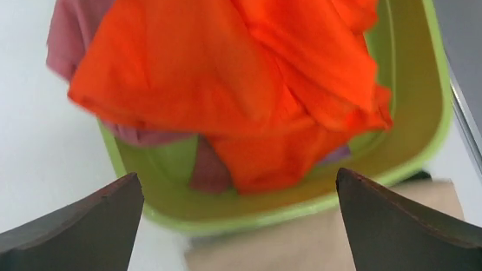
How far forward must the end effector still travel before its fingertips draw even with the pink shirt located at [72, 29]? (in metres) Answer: 0.133
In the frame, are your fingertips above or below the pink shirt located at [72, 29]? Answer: below
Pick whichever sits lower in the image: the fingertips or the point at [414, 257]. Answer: the point at [414, 257]
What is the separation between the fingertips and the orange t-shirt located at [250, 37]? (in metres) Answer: 0.104
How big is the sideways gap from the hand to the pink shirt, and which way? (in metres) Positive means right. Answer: -0.122
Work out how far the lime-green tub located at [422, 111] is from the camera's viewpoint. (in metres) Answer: 0.294
